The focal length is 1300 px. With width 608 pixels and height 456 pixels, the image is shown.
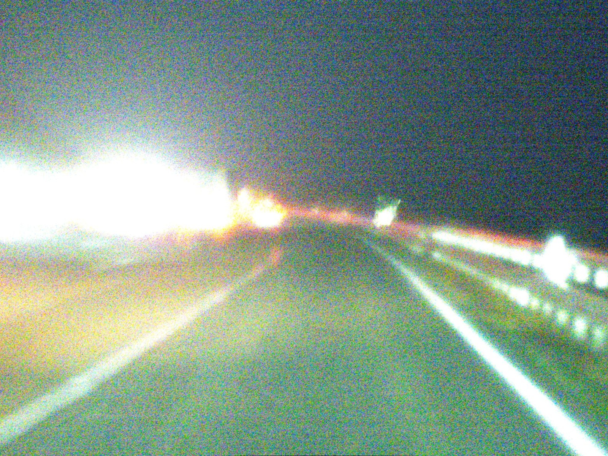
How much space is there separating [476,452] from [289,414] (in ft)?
5.84

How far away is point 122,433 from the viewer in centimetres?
868

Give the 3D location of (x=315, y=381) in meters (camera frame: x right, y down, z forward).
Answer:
(0.10, 1.34, 11.48)

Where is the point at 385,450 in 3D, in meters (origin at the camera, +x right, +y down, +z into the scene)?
(0.51, 1.39, 8.19)

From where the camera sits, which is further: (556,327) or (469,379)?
(556,327)

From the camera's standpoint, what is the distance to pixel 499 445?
8.54 metres

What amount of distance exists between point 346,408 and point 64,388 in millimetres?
2346

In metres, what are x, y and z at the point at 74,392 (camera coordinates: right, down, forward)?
(-1.89, 1.34, 10.73)

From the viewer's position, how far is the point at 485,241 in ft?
98.1

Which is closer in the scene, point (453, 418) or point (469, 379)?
point (453, 418)

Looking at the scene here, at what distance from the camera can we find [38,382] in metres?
11.1

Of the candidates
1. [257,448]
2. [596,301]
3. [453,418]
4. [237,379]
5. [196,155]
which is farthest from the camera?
[196,155]

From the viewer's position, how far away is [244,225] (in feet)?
258

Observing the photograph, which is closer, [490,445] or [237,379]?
[490,445]

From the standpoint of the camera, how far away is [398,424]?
9.19m

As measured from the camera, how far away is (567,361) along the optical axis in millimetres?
13550

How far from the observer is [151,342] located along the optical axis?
46.6ft

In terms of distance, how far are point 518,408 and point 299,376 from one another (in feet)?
7.40

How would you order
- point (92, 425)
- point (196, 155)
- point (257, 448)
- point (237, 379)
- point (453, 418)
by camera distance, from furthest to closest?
1. point (196, 155)
2. point (237, 379)
3. point (453, 418)
4. point (92, 425)
5. point (257, 448)

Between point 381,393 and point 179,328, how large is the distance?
5758mm

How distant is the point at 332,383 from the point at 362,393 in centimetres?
70

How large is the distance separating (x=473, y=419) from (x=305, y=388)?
192cm

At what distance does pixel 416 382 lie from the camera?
1172 cm
